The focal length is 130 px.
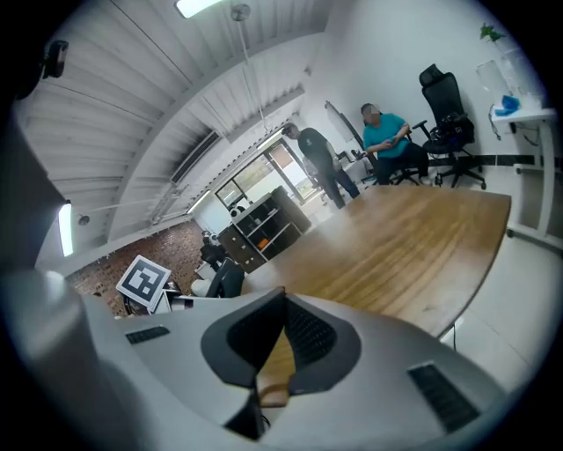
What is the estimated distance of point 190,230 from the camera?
3974 mm

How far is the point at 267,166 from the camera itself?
4065mm

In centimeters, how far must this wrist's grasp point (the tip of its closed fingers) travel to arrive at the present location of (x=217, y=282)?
15.6

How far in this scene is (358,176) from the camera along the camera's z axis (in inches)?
101.24

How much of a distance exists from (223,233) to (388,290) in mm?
1675

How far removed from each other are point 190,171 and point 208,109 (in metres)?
1.183

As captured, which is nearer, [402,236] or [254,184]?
[402,236]

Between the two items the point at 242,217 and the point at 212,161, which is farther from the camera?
the point at 212,161

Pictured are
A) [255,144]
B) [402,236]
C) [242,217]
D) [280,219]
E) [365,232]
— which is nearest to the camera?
[402,236]

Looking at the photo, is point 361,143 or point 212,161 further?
point 212,161

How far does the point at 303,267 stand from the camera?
1.372 ft

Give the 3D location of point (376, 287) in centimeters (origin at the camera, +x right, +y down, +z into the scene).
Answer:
(16.9, 11.8, 19.9)

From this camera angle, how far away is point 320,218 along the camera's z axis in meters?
2.528

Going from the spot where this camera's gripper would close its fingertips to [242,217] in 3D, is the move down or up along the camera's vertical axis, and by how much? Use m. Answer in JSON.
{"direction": "up", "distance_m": 0.131}

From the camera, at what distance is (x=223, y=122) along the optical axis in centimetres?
209.0

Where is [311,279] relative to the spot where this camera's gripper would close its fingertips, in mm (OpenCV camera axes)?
(84, 103, 236)

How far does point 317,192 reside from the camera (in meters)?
4.332

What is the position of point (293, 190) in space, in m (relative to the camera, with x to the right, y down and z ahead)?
(0.321, -1.060, 4.267)

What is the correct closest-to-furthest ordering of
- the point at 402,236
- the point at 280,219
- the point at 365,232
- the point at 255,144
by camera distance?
the point at 402,236, the point at 365,232, the point at 280,219, the point at 255,144

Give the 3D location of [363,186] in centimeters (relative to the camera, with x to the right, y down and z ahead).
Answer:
(158.1, -72.3, 233.5)

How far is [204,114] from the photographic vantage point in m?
1.562

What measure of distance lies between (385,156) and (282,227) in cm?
171.2

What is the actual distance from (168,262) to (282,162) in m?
4.368

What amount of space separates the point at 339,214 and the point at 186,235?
4609mm

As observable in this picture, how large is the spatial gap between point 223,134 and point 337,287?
3.314 meters

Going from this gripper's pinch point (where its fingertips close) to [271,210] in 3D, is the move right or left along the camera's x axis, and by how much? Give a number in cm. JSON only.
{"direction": "left", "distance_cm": 20.2}

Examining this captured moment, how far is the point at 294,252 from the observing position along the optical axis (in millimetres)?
554
